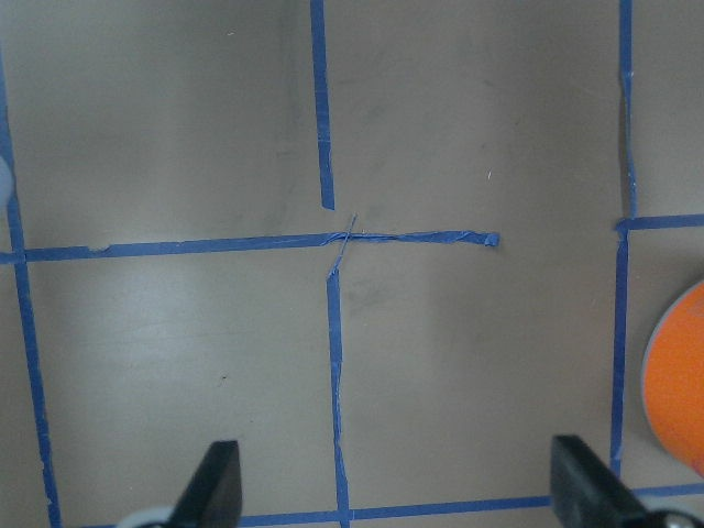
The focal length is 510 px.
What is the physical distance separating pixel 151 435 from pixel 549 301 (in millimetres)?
343

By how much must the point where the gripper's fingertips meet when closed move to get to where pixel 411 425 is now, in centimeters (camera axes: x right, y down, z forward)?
(3.7, 7.5, 26.5)

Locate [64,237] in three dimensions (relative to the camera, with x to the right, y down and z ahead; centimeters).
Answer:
(-22.4, -2.2, 39.5)

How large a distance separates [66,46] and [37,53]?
22 mm

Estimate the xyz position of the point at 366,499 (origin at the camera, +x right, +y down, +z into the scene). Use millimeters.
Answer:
(11, 199, 433)

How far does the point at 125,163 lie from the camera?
1.278 ft

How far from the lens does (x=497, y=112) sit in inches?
15.52

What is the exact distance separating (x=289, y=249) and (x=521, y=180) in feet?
0.625

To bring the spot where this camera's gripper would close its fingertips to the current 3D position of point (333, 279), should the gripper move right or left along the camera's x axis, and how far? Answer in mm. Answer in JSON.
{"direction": "left", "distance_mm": 28}

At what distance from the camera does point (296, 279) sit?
406mm

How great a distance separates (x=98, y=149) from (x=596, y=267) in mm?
402

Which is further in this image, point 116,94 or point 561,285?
point 561,285

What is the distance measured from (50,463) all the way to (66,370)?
8.2 cm

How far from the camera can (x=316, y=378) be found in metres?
0.417

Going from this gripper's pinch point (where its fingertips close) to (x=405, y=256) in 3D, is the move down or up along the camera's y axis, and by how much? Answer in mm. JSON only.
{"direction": "up", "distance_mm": 65}

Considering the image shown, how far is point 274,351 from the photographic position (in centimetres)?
41.3

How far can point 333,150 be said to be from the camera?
39.4cm

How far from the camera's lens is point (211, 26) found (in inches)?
14.90

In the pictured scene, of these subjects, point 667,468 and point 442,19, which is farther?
point 667,468

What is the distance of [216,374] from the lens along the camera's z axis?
41.4 centimetres

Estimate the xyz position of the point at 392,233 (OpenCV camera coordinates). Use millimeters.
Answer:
(31, -25, 404)

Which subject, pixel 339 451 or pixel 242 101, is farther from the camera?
pixel 339 451

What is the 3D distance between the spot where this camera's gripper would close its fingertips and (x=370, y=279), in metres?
0.252

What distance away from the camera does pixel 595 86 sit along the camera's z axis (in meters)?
0.394

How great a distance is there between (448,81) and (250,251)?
20.1 cm
